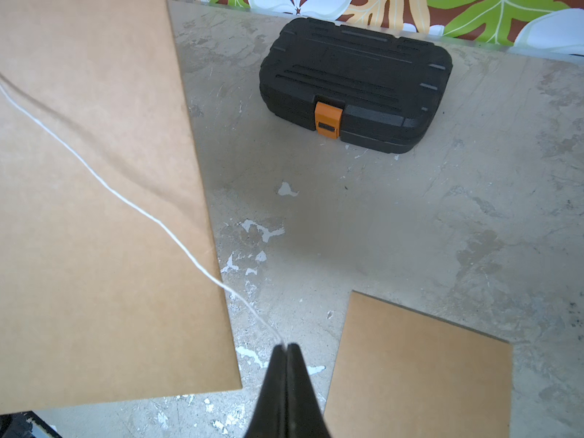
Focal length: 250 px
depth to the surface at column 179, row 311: 0.118 meters.
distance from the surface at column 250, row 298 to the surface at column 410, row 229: 0.225 meters.
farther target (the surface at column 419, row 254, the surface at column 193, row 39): The surface at column 193, row 39.
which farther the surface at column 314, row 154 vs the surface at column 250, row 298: The surface at column 314, row 154.
